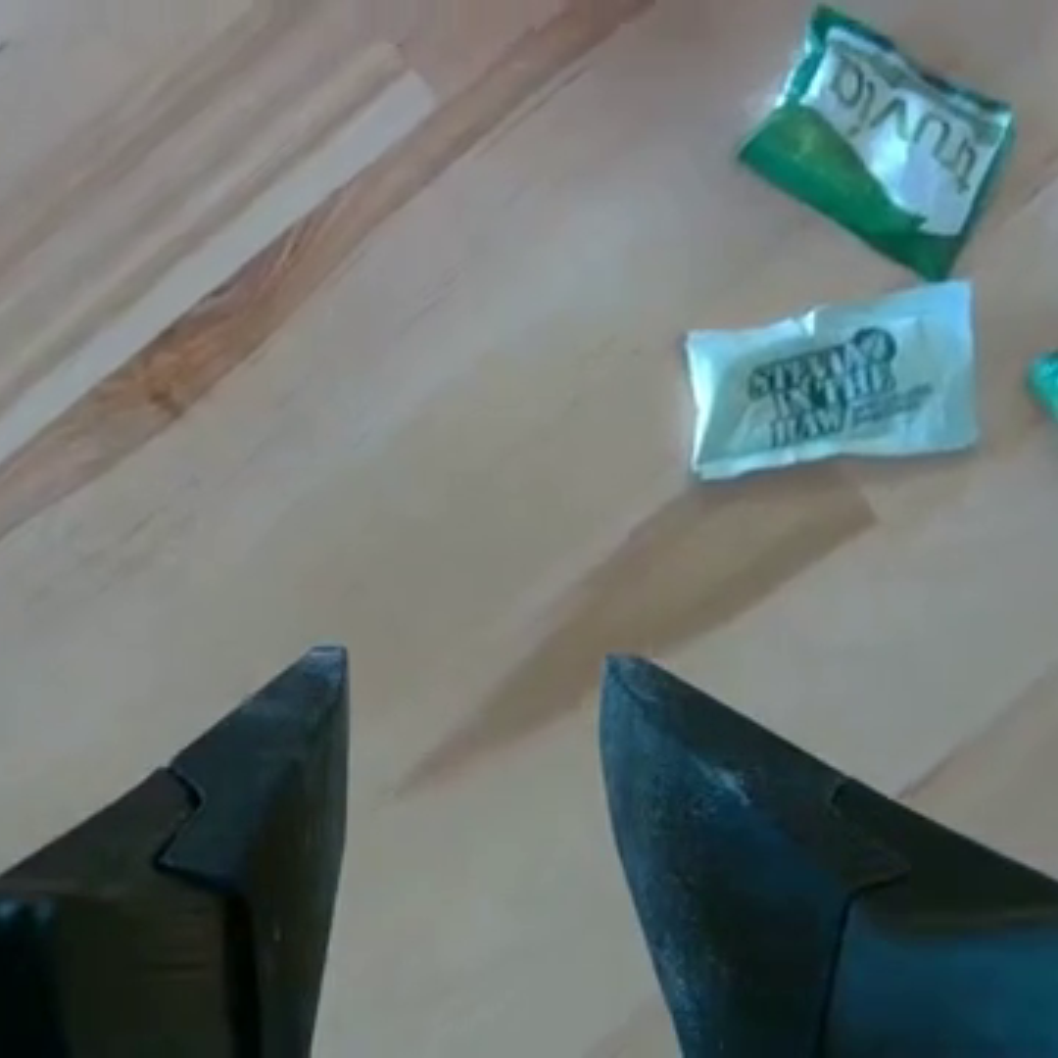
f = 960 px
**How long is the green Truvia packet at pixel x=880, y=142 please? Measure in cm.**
approximately 4.9 centimetres

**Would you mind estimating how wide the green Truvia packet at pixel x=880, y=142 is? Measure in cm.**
approximately 3.4 centimetres

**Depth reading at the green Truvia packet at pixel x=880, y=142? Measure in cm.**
approximately 19.4 centimetres

